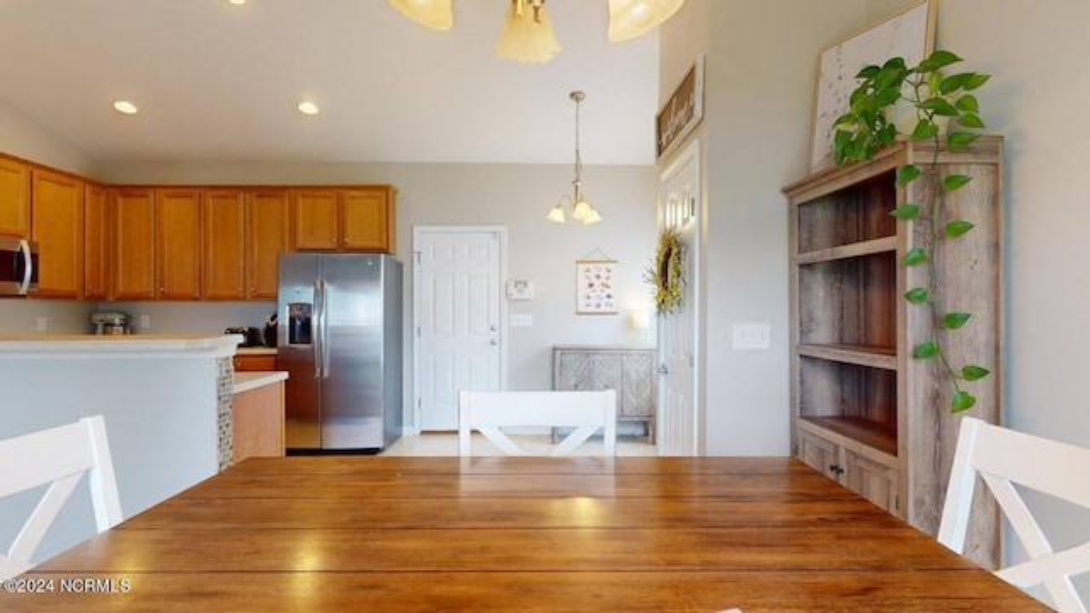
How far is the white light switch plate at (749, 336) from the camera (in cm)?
230.3
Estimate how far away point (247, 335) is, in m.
4.691
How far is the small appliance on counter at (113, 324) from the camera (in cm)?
462.9
